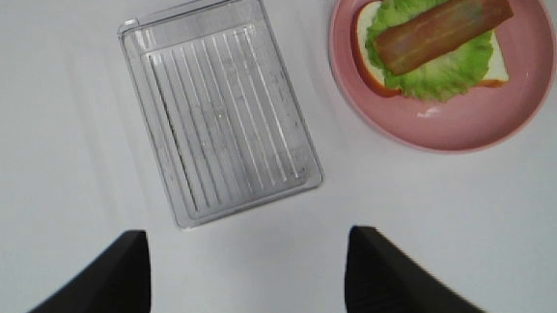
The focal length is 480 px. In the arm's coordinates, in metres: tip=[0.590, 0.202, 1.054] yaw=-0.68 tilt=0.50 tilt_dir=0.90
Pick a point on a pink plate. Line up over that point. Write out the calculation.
Pink plate: pixel (476, 119)
Going straight down, the gripper lands at: (239, 218)
Offset right in the image ≈ 0.223 m
Offset up in the image ≈ 0.096 m
Image right, in the arm's axes = (cos(yaw), sin(yaw)) = (cos(-0.68), sin(-0.68)) = (0.778, -0.629)
Image up, in the arm's axes = (-sin(yaw), cos(yaw)) = (0.629, 0.778)
Move = offset right × image right + offset up × image up = 0.223 × (0.778, -0.629) + 0.096 × (0.629, 0.778) = (0.234, -0.066) m
Target = tip + move = (0.590, 0.202) + (0.234, -0.066) = (0.824, 0.136) m
Length of the move = √(0.234² + (-0.066)²) = 0.243 m
Lined up to begin with (within 0.02 m)? 0.243 ≥ 0.02, so no
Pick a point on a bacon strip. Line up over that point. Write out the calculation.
Bacon strip: pixel (407, 45)
Going straight down, the gripper lands at: (239, 218)
Offset right in the image ≈ 0.153 m
Offset up in the image ≈ 0.159 m
Image right, in the arm's axes = (cos(yaw), sin(yaw)) = (cos(-0.68), sin(-0.68)) = (0.778, -0.629)
Image up, in the arm's axes = (-sin(yaw), cos(yaw)) = (0.629, 0.778)
Move = offset right × image right + offset up × image up = 0.153 × (0.778, -0.629) + 0.159 × (0.629, 0.778) = (0.219, 0.027) m
Target = tip + move = (0.590, 0.202) + (0.219, 0.027) = (0.809, 0.229) m
Length of the move = √(0.219² + 0.027²) = 0.221 m
Lined up to begin with (within 0.02 m)? 0.221 ≥ 0.02, so no
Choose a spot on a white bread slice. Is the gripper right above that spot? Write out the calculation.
White bread slice: pixel (495, 77)
Going straight down, the gripper lands at: (239, 218)
Offset right in the image ≈ 0.235 m
Offset up in the image ≈ 0.132 m
Image right, in the arm's axes = (cos(yaw), sin(yaw)) = (cos(-0.68), sin(-0.68)) = (0.778, -0.629)
Image up, in the arm's axes = (-sin(yaw), cos(yaw)) = (0.629, 0.778)
Move = offset right × image right + offset up × image up = 0.235 × (0.778, -0.629) + 0.132 × (0.629, 0.778) = (0.266, -0.045) m
Target = tip + move = (0.590, 0.202) + (0.266, -0.045) = (0.856, 0.157) m
Length of the move = √(0.266² + (-0.045)²) = 0.270 m
Lined up (within 0.02 m)? 0.270 ≥ 0.02, so no
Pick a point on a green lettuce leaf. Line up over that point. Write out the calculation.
Green lettuce leaf: pixel (453, 72)
Going straight down, the gripper lands at: (239, 218)
Offset right in the image ≈ 0.194 m
Offset up in the image ≈ 0.135 m
Image right, in the arm's axes = (cos(yaw), sin(yaw)) = (cos(-0.68), sin(-0.68)) = (0.778, -0.629)
Image up, in the arm's axes = (-sin(yaw), cos(yaw)) = (0.629, 0.778)
Move = offset right × image right + offset up × image up = 0.194 × (0.778, -0.629) + 0.135 × (0.629, 0.778) = (0.236, -0.017) m
Target = tip + move = (0.590, 0.202) + (0.236, -0.017) = (0.826, 0.185) m
Length of the move = √(0.236² + (-0.017)²) = 0.237 m
Lined up to begin with (within 0.02 m)? 0.237 ≥ 0.02, so no
